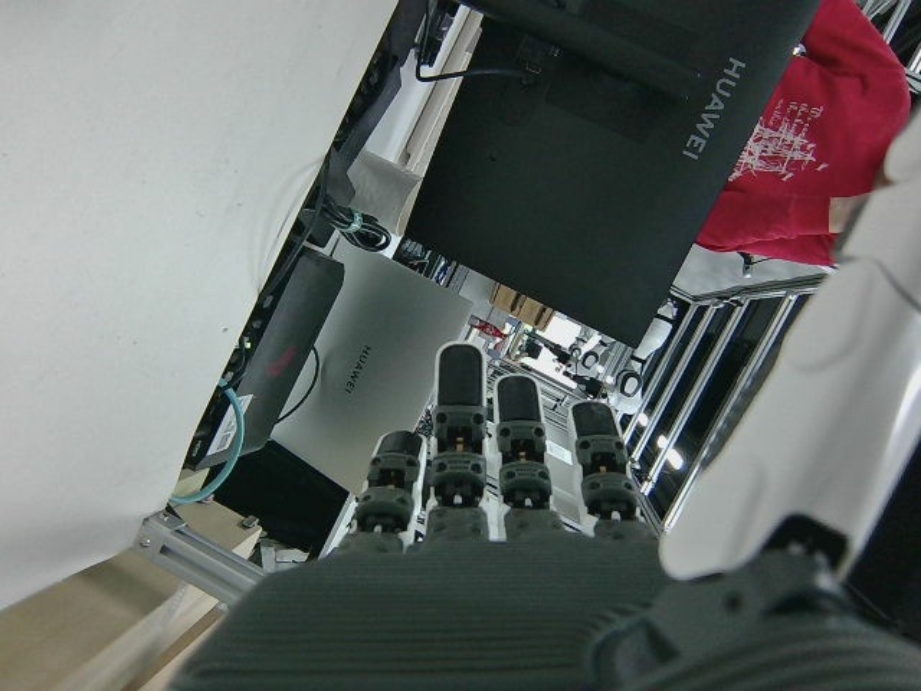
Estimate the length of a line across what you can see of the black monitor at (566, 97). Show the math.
Actual size ≈ 30.4 cm
Opposite edges: (474, 53), (727, 174)
Size in the image = √((727 − 474)² + (174 − 53)²) = 280 px
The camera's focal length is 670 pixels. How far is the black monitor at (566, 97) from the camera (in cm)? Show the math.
Depth = focal length × actual size / size in the image = 670 × 30.4 / 280 = 72.7 cm
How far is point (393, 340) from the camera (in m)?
0.879
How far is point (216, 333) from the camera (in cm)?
52.9
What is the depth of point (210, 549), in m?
0.567
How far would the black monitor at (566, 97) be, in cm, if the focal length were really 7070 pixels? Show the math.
Depth = focal length × actual size / size in the image = 7070 × 30.4 / 280 = 767.6 cm
